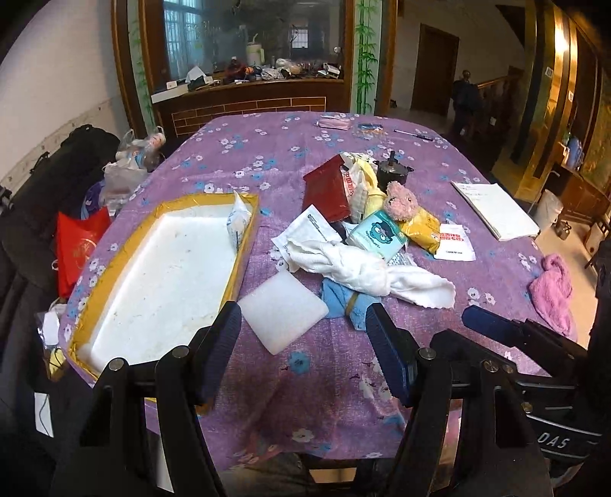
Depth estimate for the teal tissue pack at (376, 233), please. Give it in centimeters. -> 26.8 cm
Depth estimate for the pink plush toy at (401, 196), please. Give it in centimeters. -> 28.2 cm
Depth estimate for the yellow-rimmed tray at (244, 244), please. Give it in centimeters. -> 25.5 cm
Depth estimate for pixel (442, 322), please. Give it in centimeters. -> 22.7 cm
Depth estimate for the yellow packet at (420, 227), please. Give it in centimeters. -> 29.3 cm
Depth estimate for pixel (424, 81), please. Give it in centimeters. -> 315.7 cm
